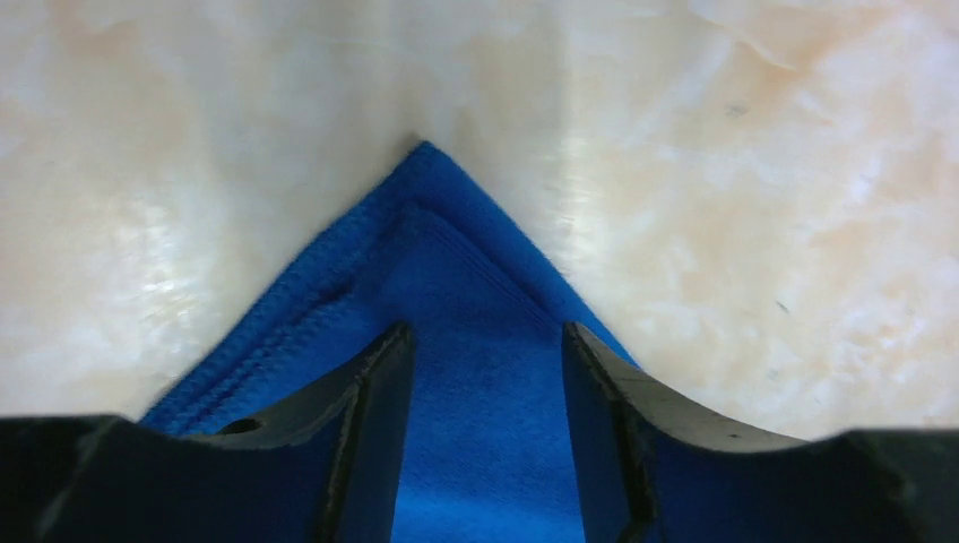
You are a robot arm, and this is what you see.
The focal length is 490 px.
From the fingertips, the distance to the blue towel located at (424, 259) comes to 3.0 centimetres.
